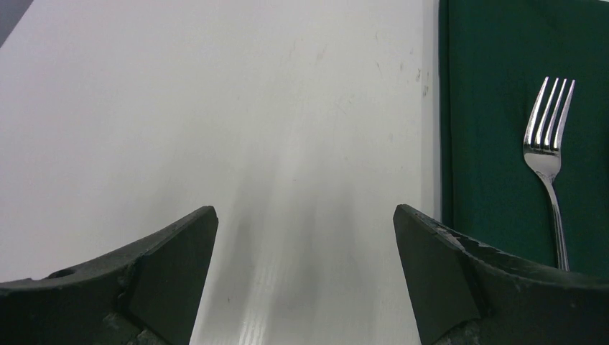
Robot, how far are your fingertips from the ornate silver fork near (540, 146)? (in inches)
approximately 7.0 inches
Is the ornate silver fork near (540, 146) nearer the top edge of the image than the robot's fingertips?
yes
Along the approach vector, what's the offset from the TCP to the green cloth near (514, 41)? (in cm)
approximately 16.1 centimetres
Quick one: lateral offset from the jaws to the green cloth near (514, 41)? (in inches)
6.7 inches to the right
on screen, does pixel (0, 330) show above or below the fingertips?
below
